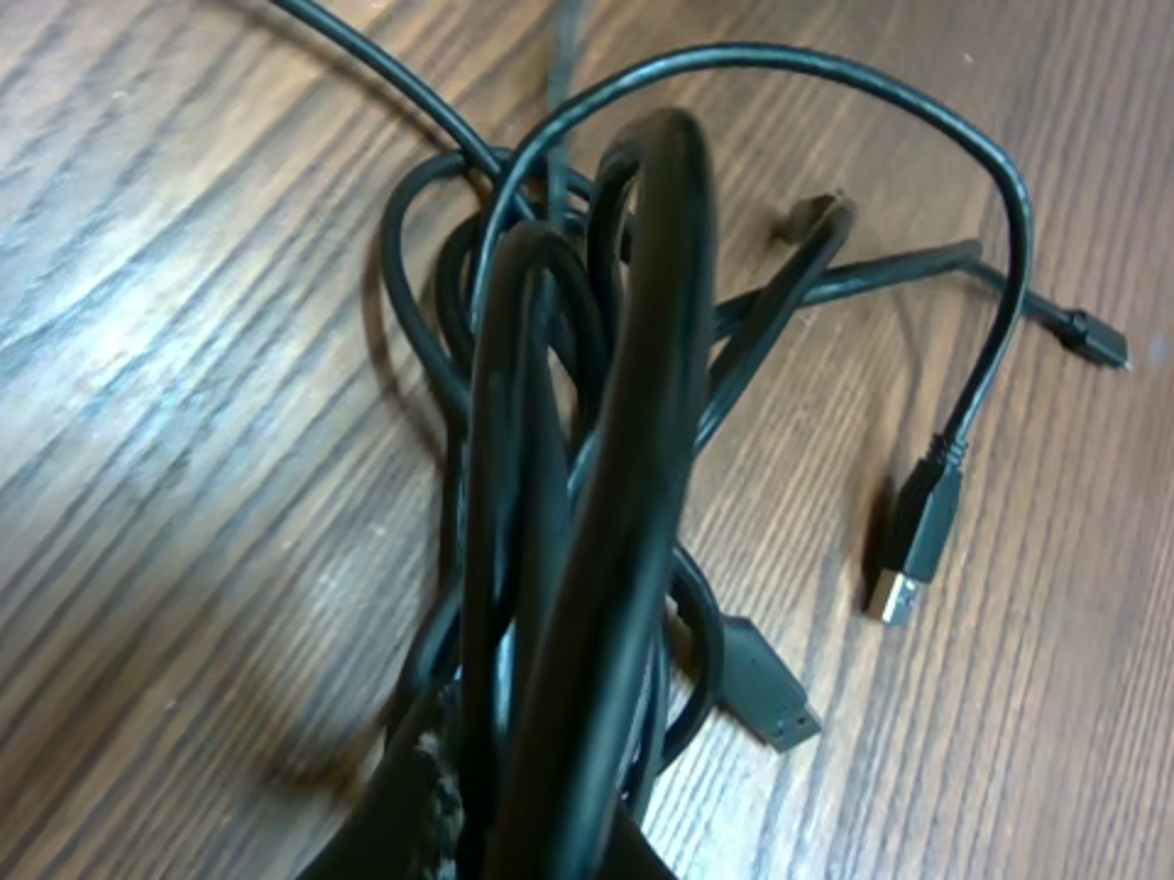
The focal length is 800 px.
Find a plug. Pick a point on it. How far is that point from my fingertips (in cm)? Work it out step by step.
Where the fingertips would meet: at (502, 722), depth ≈ 9.5 cm
Plug: at (930, 492), depth ≈ 19.8 cm
Forward = object depth - fingertip depth = 19.8 - 9.5 = 10.3 cm
Right of the fingertips ≈ 10.6 cm
Down from the fingertips ≈ -2.1 cm
Straight-line distance = sqrt(forward^2 + right^2 + down^2) = sqrt(10.3^2 + 10.6^2 + (-2.1)^2) = 14.9 cm
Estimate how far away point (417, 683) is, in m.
0.145
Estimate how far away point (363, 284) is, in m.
0.151
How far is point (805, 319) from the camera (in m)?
0.199
